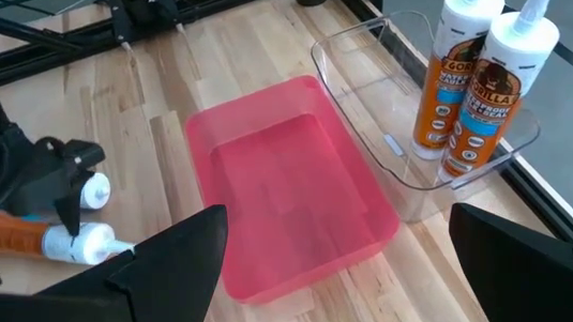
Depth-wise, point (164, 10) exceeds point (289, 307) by 0.293 m.
